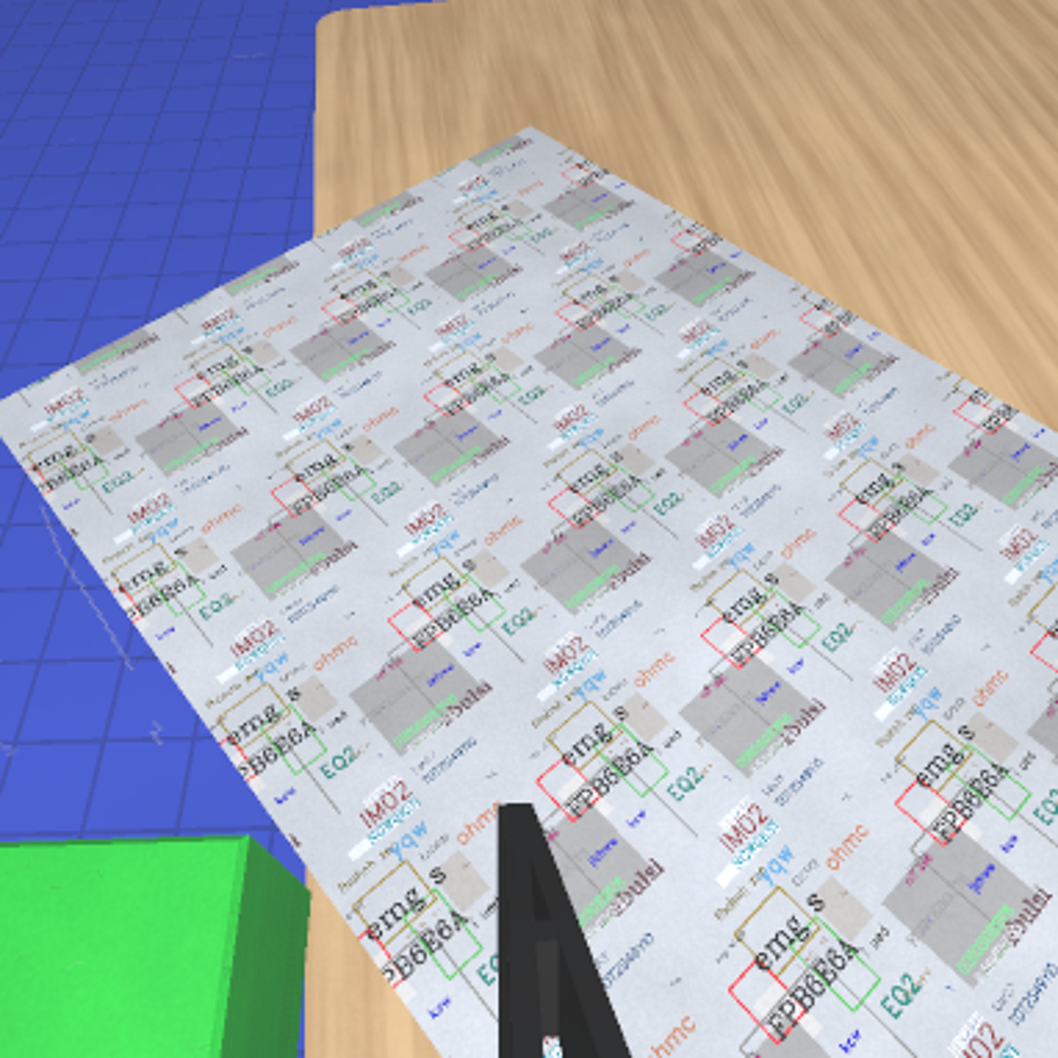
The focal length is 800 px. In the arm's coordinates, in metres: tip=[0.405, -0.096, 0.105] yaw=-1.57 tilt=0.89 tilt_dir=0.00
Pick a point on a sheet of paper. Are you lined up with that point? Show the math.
Sheet of paper: pixel (735, 696)
Where the gripper would land if it went straight down: (228, 853)
Gap right in the picture: about 0.090 m
Gap up in the picture: about 0.042 m
Picture right, in the arm's axes = (cos(yaw), sin(yaw)) = (cos(-1.57), sin(-1.57)) = (0.001, -1.000)
Picture up, in the arm's axes = (-sin(yaw), cos(yaw)) = (1.000, 0.001)
Move = gap right * picture right + gap up * picture up = 0.090 * (0.001, -1.000) + 0.042 * (1.000, 0.001) = (0.042, -0.090) m
New position = tip + move = (0.405, -0.096) + (0.042, -0.090) = (0.447, -0.186) m
Length of the move = sqrt(0.042^2 + (-0.090)^2) = 0.099 m
Lined up (within 0.02 m)? 0.099 >= 0.02, so no
